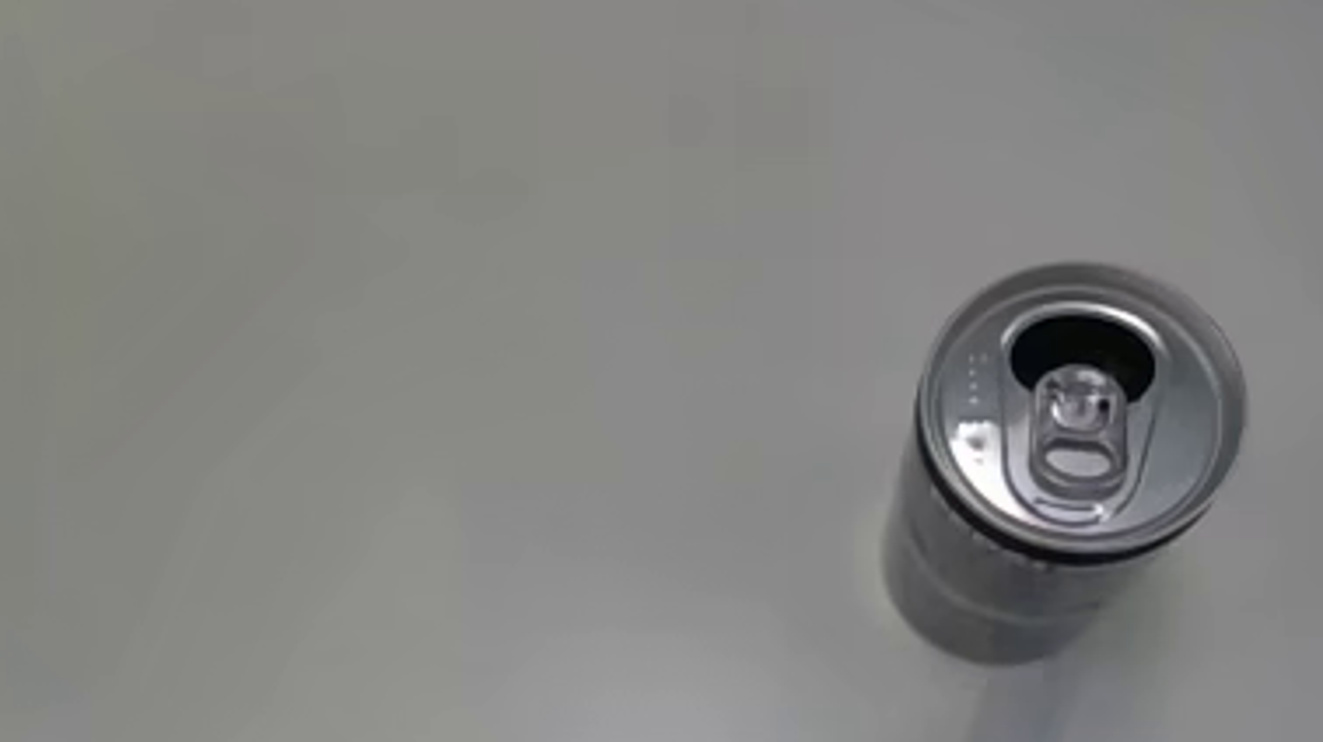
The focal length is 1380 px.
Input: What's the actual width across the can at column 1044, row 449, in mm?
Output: approximately 48 mm
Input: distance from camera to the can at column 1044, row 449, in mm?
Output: approximately 233 mm
